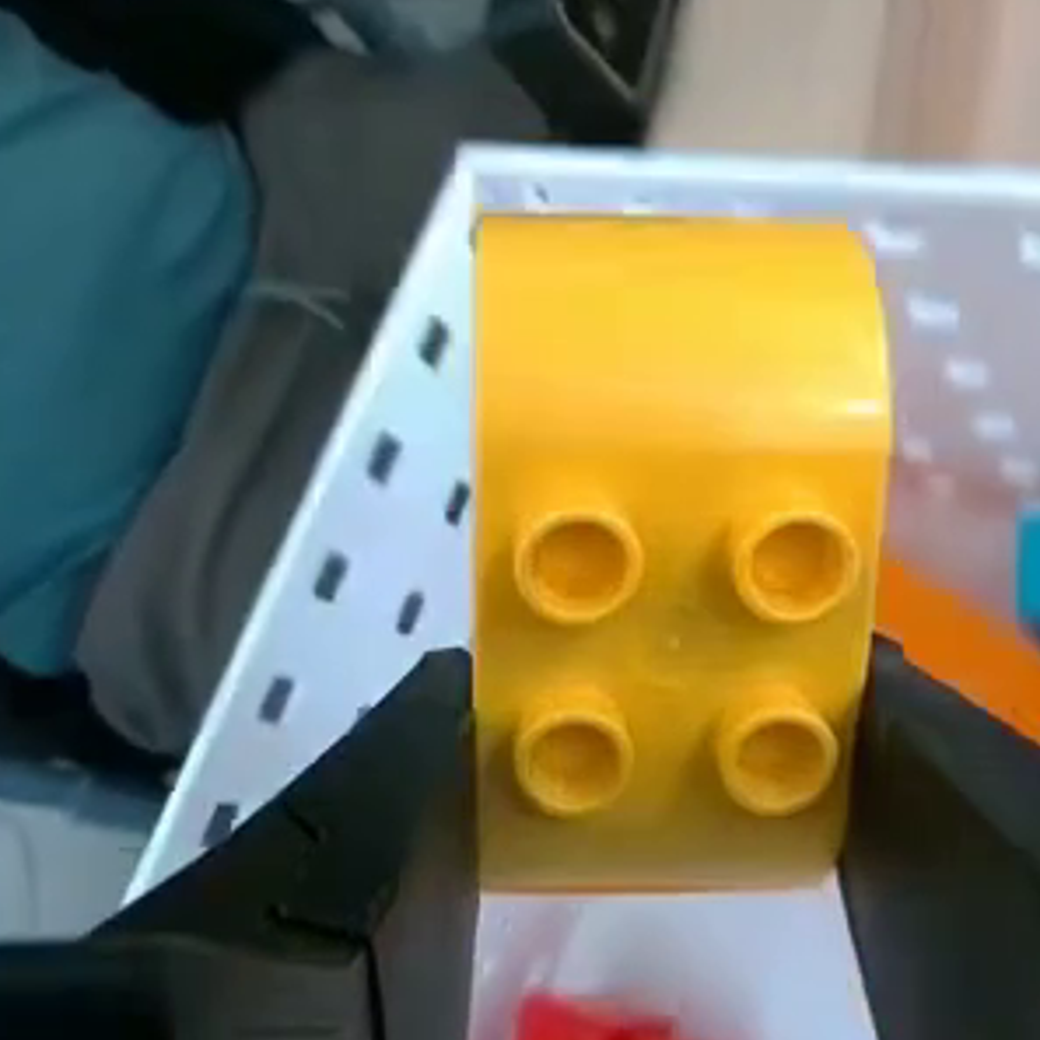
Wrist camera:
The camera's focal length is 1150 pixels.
<question>The yellow brick located at (681, 334) length in centimeters?</question>
<answer>~5.4 centimeters</answer>
<question>How wide does the hand have to open to take the yellow brick located at (681, 334) in centimeters?</question>
<answer>~3.0 centimeters</answer>
